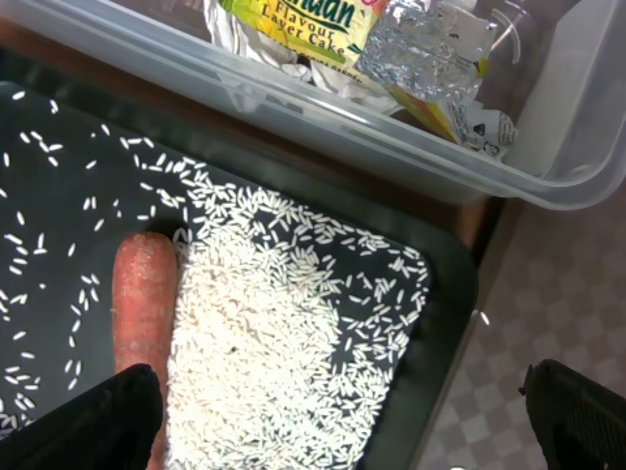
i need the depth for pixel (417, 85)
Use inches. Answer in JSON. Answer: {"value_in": 7.5}
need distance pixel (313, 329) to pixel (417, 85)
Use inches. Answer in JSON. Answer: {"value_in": 5.0}
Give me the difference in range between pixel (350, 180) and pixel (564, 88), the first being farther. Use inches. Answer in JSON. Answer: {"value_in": 1.7}
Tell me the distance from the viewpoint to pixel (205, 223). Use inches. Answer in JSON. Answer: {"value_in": 8.5}
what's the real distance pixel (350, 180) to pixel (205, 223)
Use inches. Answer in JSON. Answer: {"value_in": 3.0}
